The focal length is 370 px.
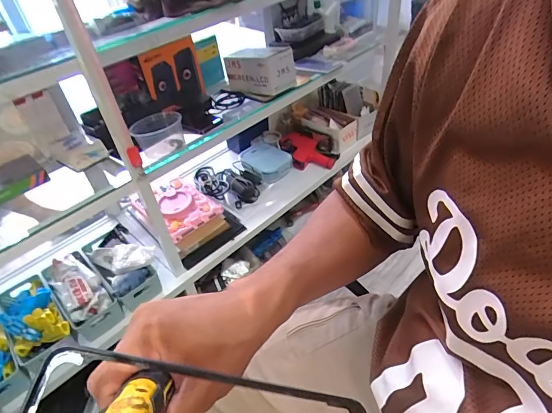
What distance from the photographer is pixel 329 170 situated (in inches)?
48.45

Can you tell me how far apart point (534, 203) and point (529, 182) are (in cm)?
1.2

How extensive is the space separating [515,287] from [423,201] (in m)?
0.107

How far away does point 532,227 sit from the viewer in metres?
0.200

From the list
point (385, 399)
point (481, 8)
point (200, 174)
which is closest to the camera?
point (481, 8)

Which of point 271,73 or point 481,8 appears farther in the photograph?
point 271,73

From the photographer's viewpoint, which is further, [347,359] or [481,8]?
[347,359]

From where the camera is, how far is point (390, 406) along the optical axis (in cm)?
34.5

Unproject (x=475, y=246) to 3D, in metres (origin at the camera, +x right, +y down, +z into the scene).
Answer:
(0.127, 0.026, 0.238)

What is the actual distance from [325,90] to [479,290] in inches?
46.71

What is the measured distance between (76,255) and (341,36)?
990 mm

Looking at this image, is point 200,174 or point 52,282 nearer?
point 52,282

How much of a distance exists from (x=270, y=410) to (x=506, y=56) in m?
0.465

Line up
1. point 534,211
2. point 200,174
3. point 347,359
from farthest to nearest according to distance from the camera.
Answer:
1. point 200,174
2. point 347,359
3. point 534,211

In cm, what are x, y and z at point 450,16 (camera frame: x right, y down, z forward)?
(11.4, -12.4, 24.4)

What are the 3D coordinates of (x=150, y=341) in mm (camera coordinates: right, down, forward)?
(-80, 86, 238)

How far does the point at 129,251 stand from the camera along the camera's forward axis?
909 millimetres

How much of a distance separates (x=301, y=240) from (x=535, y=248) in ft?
0.659

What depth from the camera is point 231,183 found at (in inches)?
45.76

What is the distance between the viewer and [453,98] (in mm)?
249

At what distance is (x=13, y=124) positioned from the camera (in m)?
0.813

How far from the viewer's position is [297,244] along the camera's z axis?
359mm

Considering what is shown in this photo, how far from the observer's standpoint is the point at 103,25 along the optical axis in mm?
677
